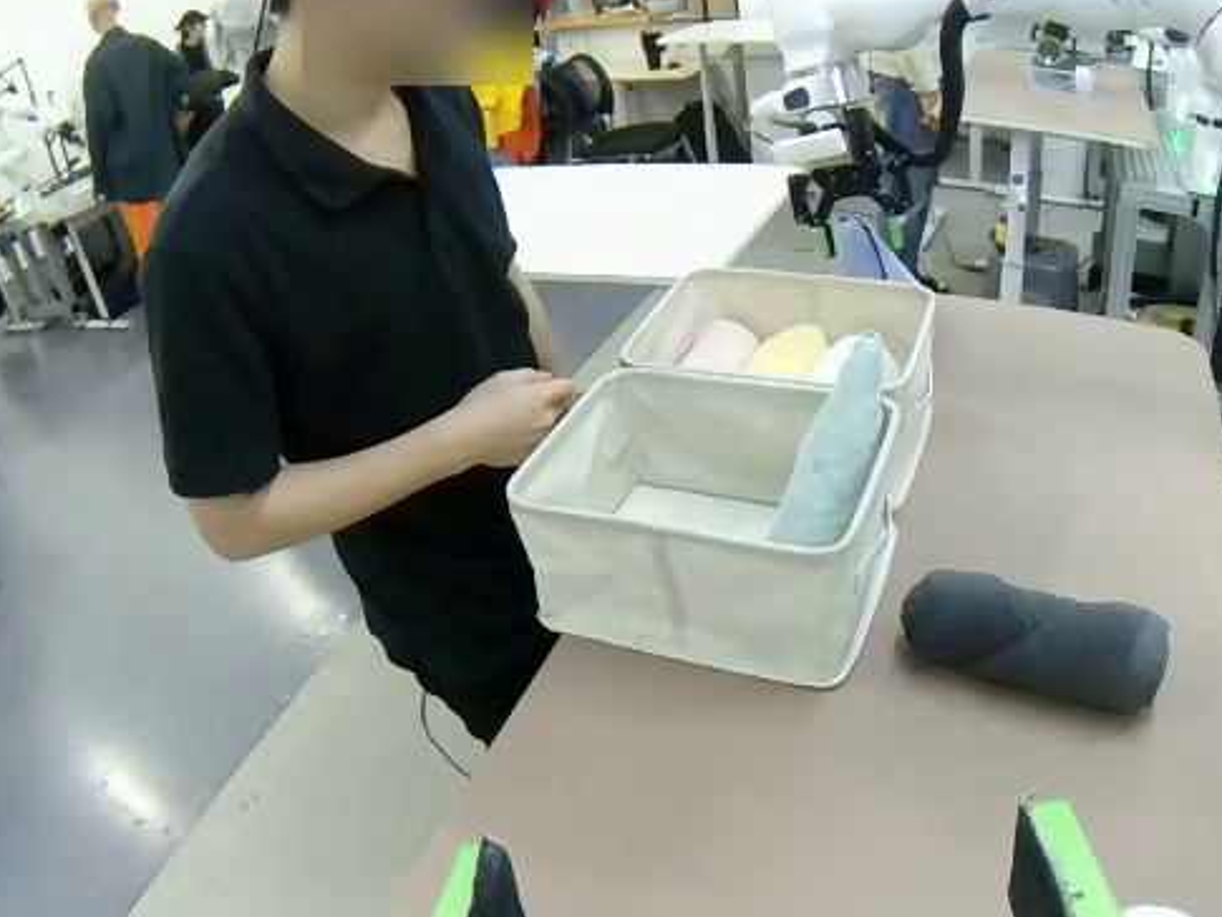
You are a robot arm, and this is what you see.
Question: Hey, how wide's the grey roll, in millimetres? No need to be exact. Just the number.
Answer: 75

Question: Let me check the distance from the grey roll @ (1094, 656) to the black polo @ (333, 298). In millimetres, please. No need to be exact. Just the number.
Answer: 648

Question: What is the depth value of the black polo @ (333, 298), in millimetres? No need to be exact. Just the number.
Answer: 671

